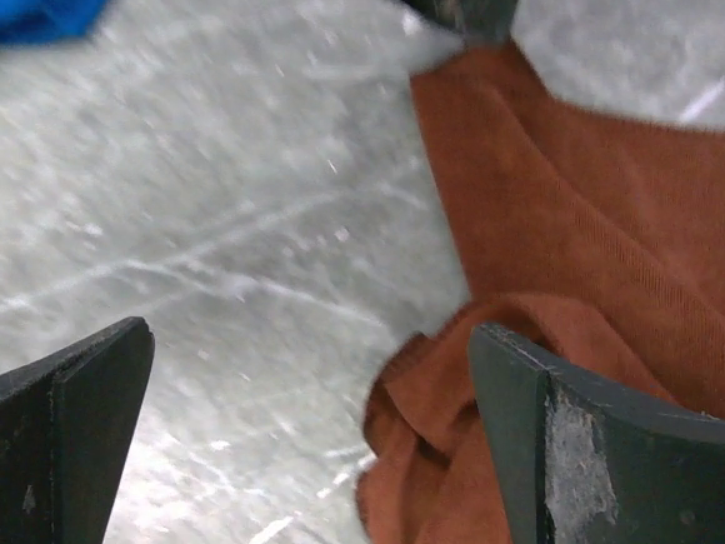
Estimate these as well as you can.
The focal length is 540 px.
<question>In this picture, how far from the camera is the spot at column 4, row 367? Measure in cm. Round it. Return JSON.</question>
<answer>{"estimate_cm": 29}</answer>
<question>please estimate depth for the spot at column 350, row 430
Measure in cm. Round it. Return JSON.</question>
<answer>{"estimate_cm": 27}</answer>
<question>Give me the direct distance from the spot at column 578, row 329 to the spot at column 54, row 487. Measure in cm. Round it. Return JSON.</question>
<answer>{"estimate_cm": 21}</answer>
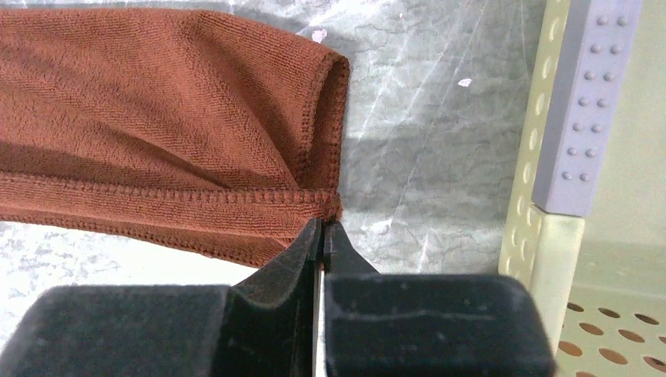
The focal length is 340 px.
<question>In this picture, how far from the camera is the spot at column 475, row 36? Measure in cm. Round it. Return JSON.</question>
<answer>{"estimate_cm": 16}</answer>
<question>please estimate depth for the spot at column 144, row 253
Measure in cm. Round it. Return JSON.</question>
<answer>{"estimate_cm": 22}</answer>
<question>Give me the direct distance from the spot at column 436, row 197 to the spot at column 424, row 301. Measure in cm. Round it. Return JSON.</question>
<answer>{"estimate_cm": 15}</answer>
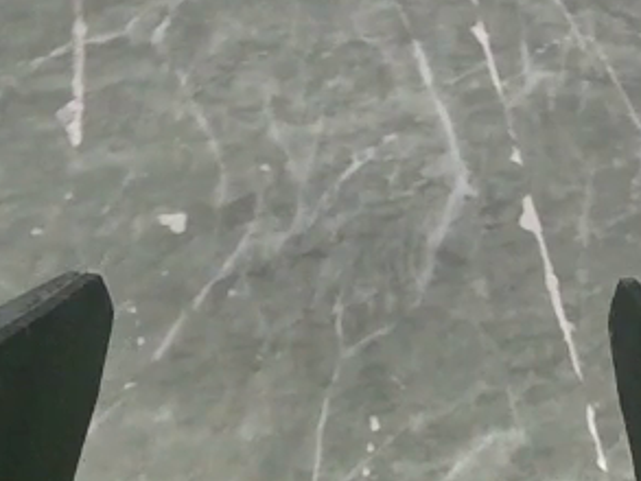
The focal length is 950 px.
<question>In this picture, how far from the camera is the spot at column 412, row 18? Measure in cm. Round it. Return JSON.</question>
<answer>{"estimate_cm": 53}</answer>
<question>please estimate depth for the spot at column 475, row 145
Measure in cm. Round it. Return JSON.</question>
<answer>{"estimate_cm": 50}</answer>
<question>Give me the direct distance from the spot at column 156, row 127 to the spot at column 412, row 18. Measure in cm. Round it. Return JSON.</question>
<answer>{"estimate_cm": 16}</answer>
